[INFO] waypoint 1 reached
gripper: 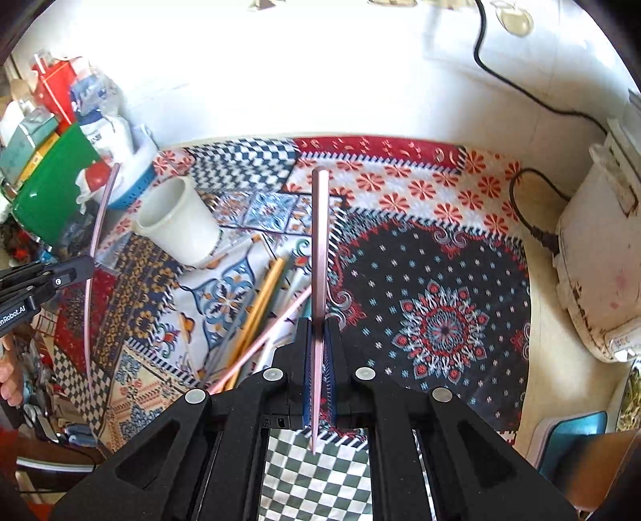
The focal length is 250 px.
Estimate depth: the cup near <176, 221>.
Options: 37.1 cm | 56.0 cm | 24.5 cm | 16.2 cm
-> 24.5 cm
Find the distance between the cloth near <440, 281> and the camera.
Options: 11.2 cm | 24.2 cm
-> 24.2 cm
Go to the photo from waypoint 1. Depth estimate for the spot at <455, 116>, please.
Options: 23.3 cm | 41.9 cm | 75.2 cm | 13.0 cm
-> 23.3 cm
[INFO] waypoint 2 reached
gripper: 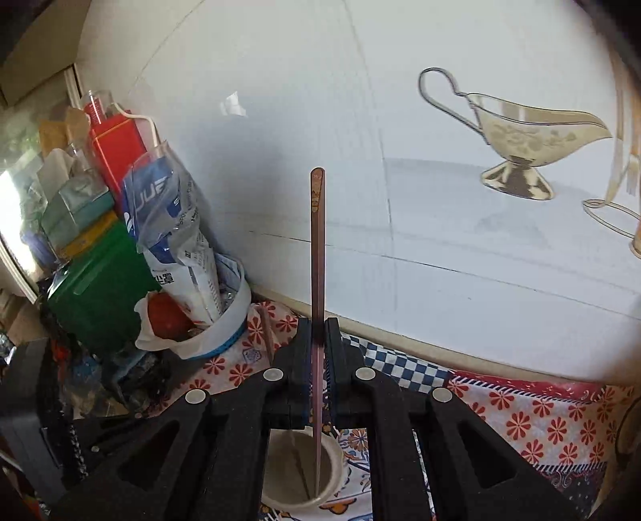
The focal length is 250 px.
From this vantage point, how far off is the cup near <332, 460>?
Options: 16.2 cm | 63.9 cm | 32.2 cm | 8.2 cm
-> 16.2 cm
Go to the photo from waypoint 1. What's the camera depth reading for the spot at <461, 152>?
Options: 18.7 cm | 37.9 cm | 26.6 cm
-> 26.6 cm
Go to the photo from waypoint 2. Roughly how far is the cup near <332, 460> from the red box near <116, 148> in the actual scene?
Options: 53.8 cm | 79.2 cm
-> 53.8 cm
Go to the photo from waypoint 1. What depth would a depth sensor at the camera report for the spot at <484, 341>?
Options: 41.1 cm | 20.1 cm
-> 20.1 cm
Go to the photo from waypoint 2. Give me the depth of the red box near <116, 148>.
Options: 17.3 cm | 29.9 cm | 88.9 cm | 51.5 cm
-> 29.9 cm
